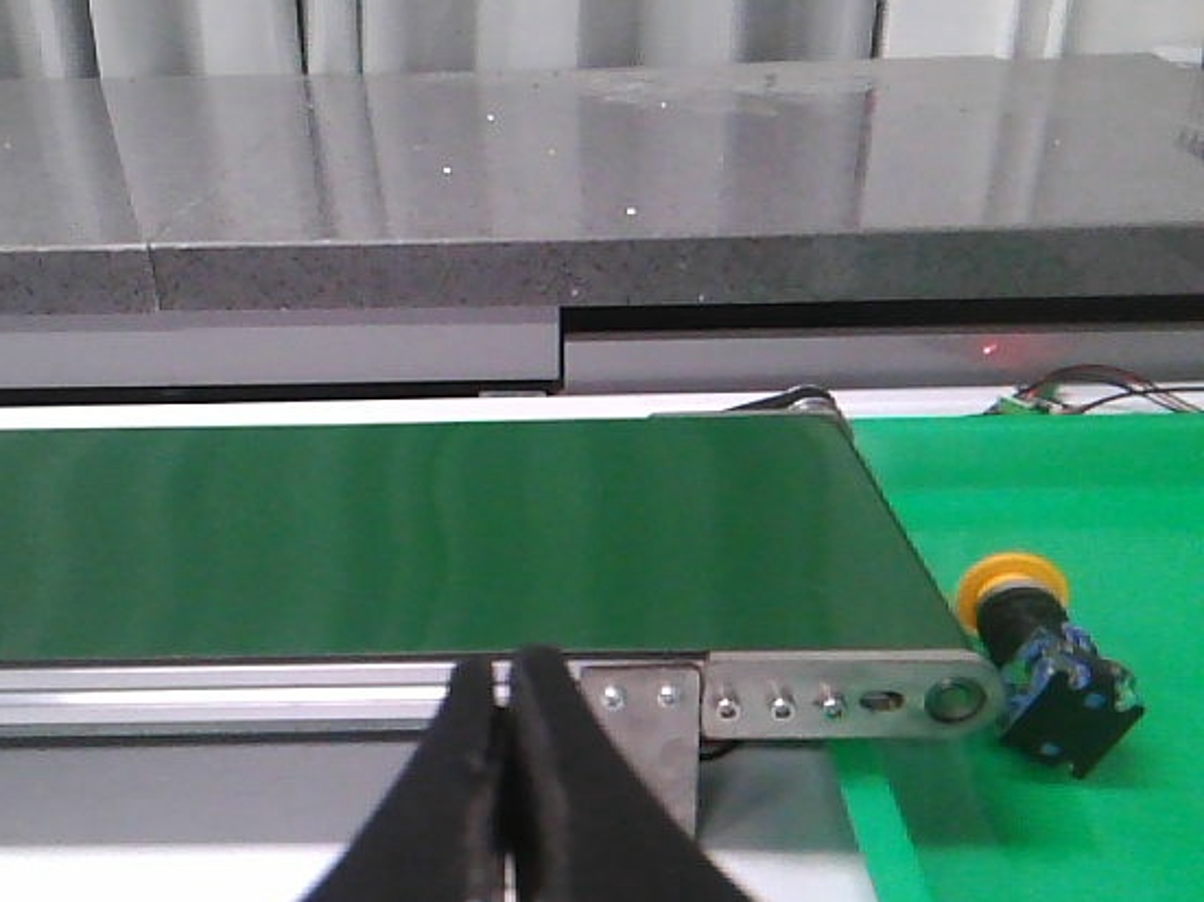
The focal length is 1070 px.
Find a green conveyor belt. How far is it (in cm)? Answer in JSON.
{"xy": [331, 533], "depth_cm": 37.0}
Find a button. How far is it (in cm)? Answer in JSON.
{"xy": [1039, 662], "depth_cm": 34.2}
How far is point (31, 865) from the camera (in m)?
0.344
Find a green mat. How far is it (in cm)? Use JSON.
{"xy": [1052, 861], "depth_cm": 31.5}
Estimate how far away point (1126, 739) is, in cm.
35.8
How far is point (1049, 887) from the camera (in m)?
0.307
